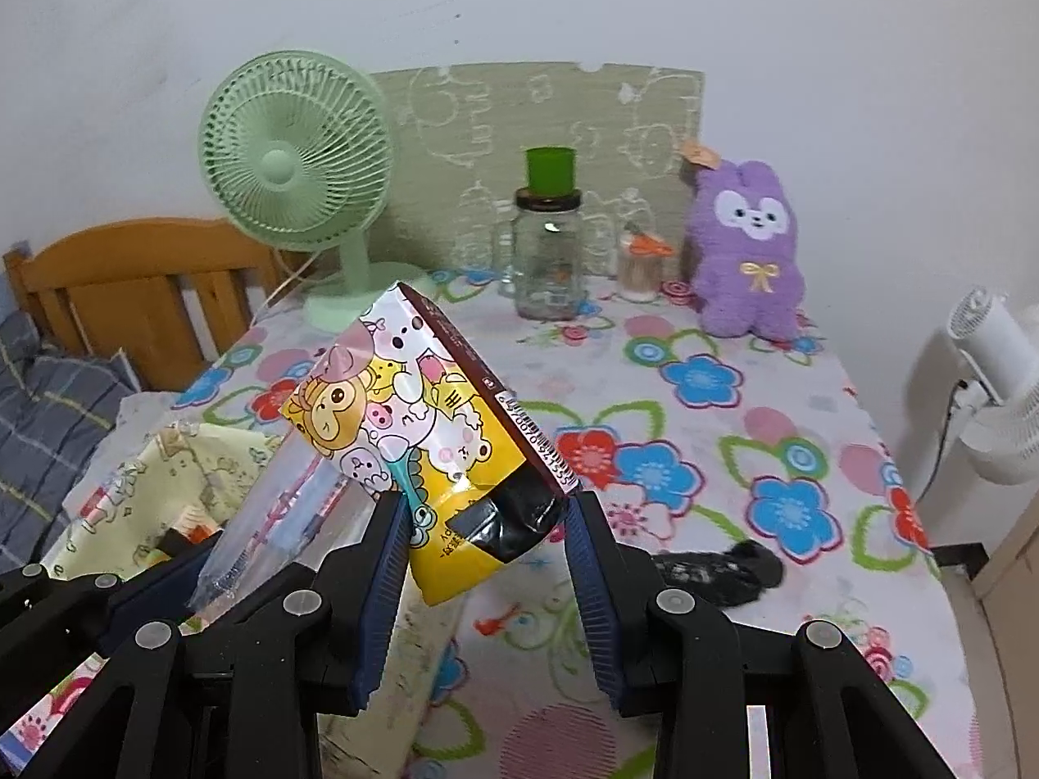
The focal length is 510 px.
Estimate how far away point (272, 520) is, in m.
0.134
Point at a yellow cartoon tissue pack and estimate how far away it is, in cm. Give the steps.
Location: (401, 403)
Endpoints: (344, 331), (515, 558)
Apparent size = √((515 − 344)² + (558 − 331)²) = 284 px
Real size ≈ 7.4 cm
Depth = focal length × real size / apparent size = 510 × 7.4 / 284 = 13.3 cm
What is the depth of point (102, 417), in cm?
76.0
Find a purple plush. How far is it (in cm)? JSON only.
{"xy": [747, 281], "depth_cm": 49.0}
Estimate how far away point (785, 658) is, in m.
0.065
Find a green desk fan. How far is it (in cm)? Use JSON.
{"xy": [297, 144], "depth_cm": 41.1}
